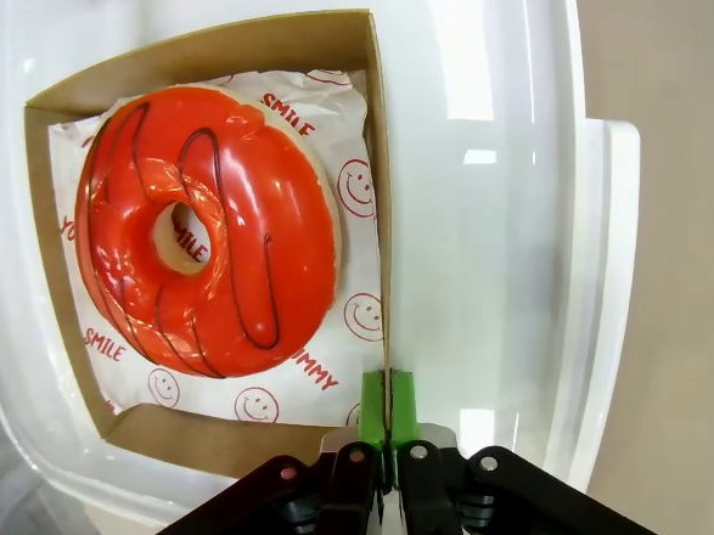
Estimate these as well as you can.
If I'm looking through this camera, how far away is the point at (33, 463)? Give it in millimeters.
204
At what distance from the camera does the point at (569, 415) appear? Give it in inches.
5.1
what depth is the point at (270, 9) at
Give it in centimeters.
12.5
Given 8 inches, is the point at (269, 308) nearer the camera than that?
Yes.
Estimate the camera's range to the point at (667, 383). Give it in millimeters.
141
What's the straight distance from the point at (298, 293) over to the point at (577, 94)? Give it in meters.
0.105
